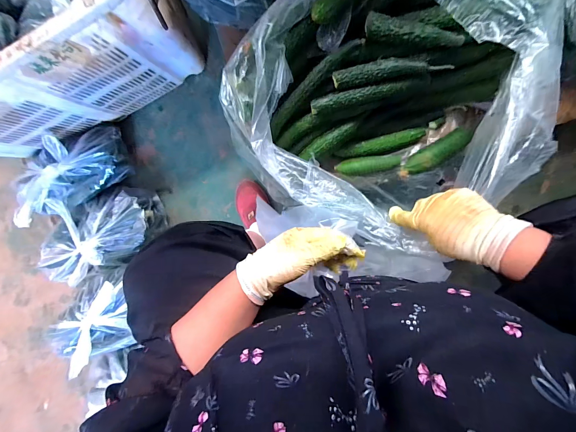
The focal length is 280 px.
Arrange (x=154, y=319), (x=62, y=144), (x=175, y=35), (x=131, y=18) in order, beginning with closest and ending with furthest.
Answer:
(x=154, y=319)
(x=131, y=18)
(x=175, y=35)
(x=62, y=144)

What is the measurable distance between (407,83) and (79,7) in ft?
1.764

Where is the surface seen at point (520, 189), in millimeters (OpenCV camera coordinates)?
(608, -70, 702)

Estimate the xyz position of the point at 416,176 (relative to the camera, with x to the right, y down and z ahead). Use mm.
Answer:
(253, -77, 534)

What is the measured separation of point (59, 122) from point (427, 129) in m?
0.872

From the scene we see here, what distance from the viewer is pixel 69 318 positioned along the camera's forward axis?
689 millimetres

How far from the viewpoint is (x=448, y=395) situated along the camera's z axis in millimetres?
152

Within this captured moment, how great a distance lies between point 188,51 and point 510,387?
32.13 inches

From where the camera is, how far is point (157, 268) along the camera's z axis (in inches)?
13.55

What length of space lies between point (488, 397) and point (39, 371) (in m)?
1.327

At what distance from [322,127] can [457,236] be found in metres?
0.322

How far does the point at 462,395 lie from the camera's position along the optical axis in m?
0.151

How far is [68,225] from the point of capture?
0.743 metres

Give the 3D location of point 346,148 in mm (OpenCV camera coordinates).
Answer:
(123, -140, 577)

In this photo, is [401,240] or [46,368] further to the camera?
[46,368]

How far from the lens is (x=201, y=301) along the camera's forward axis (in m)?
0.332

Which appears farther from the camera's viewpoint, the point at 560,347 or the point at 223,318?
the point at 223,318

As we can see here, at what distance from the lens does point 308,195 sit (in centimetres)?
47.8

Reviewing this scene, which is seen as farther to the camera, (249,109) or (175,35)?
(175,35)

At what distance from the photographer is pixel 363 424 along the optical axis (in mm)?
148

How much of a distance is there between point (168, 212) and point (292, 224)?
1.574 ft

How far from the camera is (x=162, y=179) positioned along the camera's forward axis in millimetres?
837

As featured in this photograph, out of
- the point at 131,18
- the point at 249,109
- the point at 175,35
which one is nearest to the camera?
the point at 249,109
